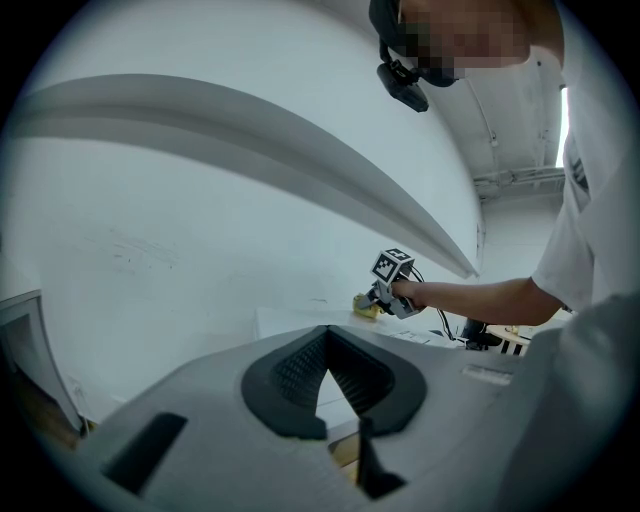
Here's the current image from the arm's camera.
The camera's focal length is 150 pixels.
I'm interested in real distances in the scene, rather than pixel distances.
The estimated distance from the point at (299, 250) to the point at (402, 175) is 20.5 inches.
The point at (392, 284) appears at a camera distance of 13.1 inches.
The point at (374, 250) sits deeper in the scene than the point at (299, 250), by 7.2 inches.
From where the picture was taken, the point at (215, 262) is about 15.0 inches away.
